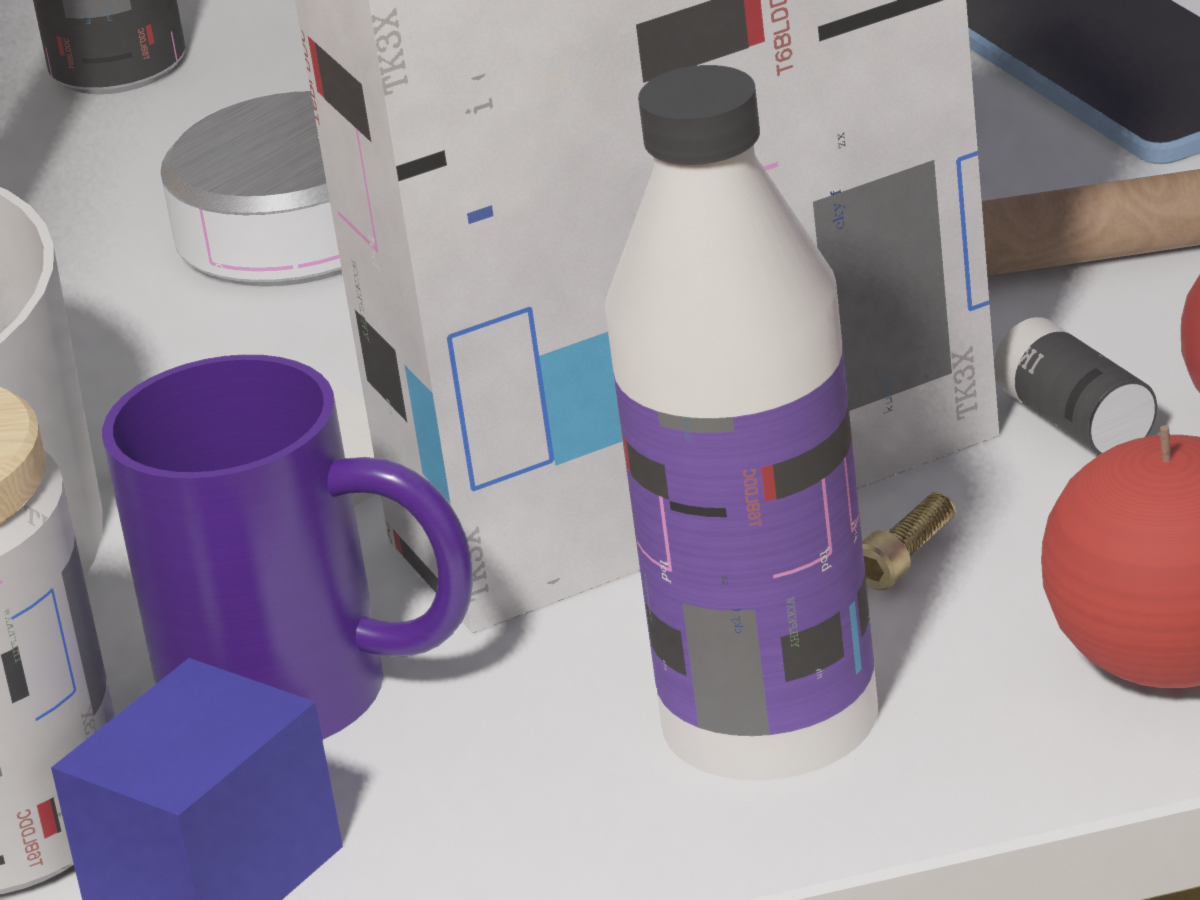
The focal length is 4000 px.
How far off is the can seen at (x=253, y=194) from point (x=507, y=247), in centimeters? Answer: 25.0 cm.
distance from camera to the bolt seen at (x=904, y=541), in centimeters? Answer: 116.6 cm.
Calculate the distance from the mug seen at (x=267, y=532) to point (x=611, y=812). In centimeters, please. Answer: 12.1 cm.
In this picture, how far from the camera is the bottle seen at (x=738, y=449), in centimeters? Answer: 103.7 cm.
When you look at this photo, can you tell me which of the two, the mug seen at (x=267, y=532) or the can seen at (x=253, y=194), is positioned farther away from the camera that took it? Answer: The can.
